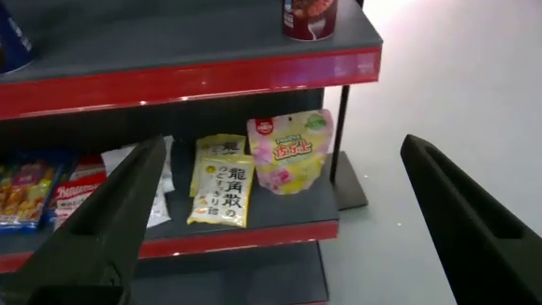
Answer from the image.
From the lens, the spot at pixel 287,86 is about 37 cm away.
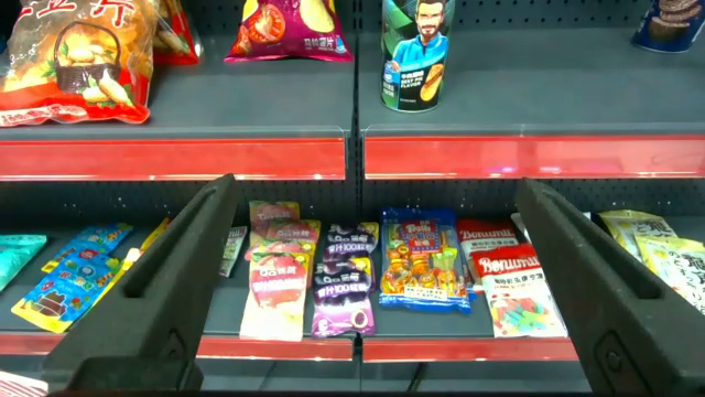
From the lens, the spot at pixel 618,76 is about 42 cm away.
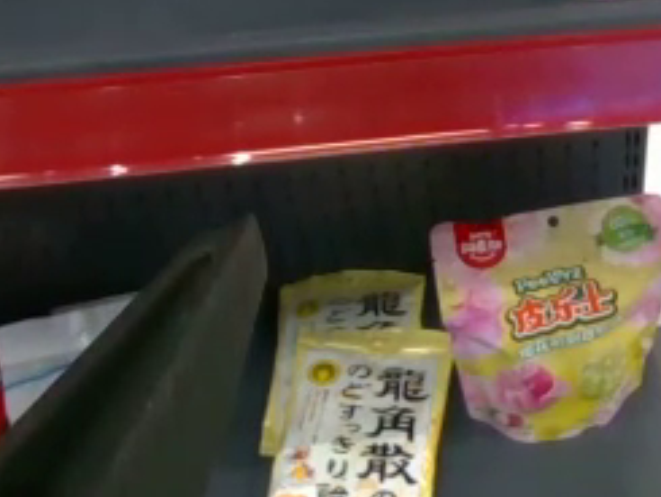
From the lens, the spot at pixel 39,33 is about 41 cm away.
